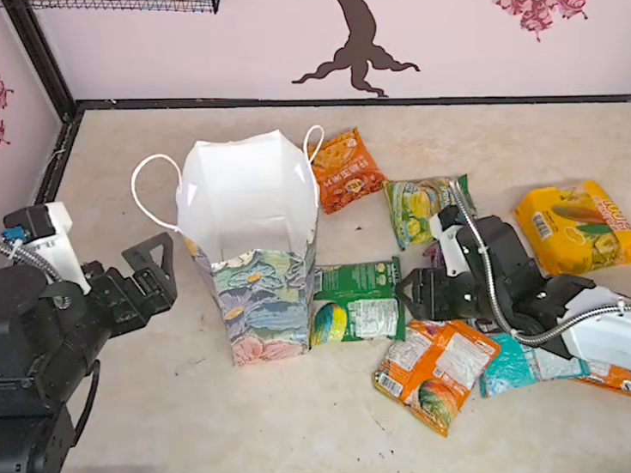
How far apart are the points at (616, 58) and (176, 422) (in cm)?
103.4
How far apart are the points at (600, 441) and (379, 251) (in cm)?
40.8
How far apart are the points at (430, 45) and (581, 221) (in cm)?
43.4
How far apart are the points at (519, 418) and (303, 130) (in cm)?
64.3
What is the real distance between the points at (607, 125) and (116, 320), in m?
0.99
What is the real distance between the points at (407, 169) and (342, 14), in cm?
30.8
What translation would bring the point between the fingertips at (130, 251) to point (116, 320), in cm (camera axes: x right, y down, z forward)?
1.5, 5.2, -8.7
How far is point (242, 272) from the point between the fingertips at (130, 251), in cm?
13.1
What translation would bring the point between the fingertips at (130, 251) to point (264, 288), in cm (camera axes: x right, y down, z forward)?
13.1, 6.3, 10.8
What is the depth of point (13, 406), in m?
0.46
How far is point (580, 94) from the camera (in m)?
1.25
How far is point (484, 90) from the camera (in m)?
1.28
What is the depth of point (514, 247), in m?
0.69
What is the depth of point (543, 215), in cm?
99.3
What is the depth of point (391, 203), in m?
1.05
